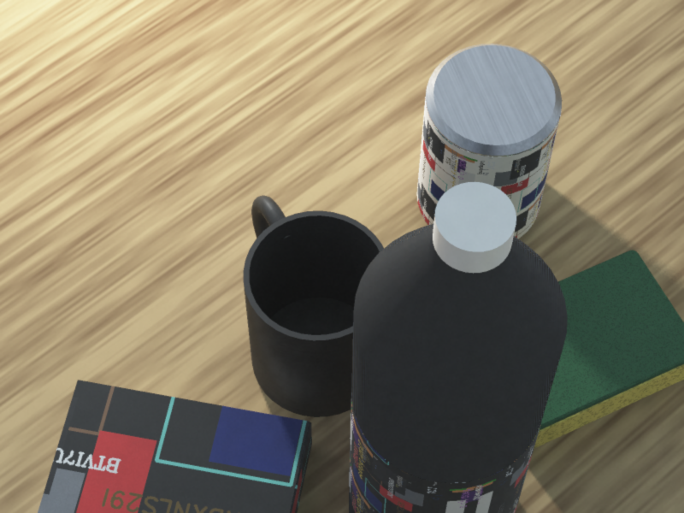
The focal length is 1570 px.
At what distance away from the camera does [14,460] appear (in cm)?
86.1

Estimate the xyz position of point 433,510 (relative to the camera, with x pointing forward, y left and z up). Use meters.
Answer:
(0.722, -0.042, -0.117)

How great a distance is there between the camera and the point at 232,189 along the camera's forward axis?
947 mm

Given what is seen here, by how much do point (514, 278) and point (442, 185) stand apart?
284mm

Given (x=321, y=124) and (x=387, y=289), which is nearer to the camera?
(x=387, y=289)

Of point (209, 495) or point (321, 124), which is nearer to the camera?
point (209, 495)

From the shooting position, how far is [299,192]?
3.103ft

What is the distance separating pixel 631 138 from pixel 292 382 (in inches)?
10.98

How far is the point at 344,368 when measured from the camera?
0.826 meters

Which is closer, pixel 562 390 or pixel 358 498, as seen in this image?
pixel 358 498

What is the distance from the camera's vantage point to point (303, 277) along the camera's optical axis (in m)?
0.883

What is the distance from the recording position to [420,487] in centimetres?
70.2

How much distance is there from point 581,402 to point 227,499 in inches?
7.76

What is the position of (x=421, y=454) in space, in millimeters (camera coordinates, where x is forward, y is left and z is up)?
(668, -34, -84)

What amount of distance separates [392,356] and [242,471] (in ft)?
0.746

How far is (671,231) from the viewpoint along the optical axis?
0.934 m

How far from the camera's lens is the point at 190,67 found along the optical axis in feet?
3.251
